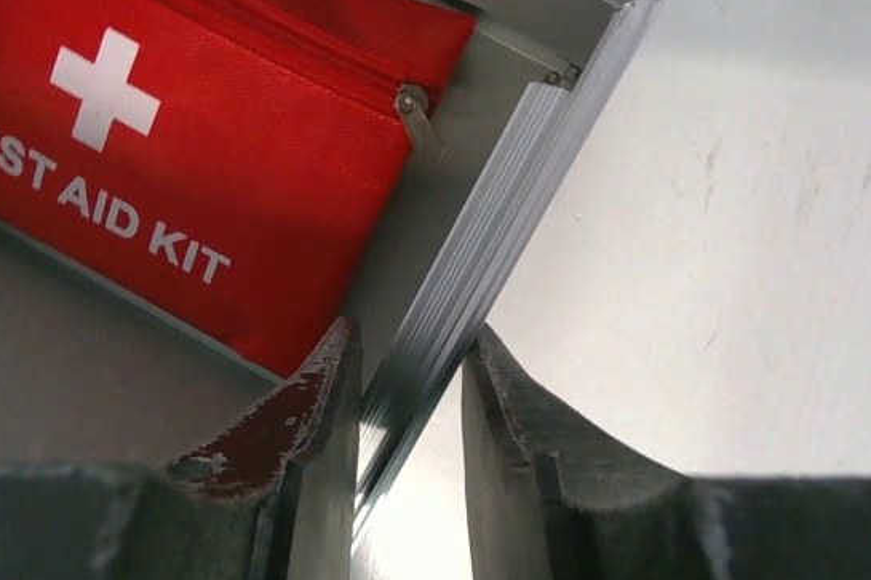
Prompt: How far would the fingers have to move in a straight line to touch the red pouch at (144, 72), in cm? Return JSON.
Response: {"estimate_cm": 11.8}

